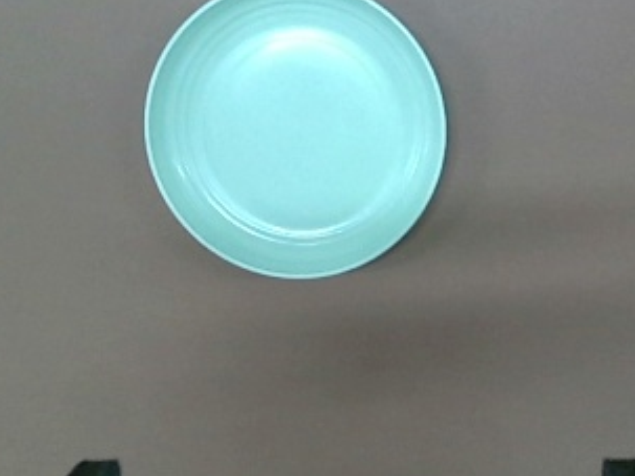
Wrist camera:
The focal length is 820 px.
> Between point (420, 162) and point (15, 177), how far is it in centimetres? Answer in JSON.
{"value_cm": 28.3}
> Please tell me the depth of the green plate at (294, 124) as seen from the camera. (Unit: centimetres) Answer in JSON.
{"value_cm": 54.8}
